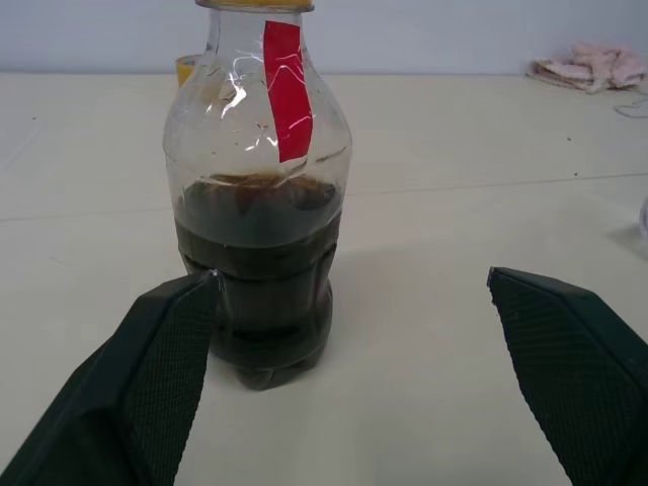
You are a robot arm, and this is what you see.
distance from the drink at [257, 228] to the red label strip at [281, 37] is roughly 2 inches
